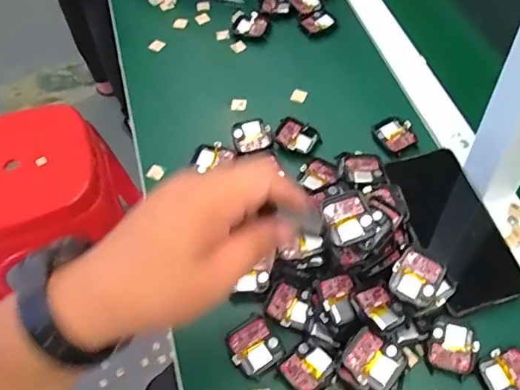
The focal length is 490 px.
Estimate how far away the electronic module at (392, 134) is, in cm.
51.2
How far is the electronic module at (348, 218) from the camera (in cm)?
38.4
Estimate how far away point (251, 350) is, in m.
0.386
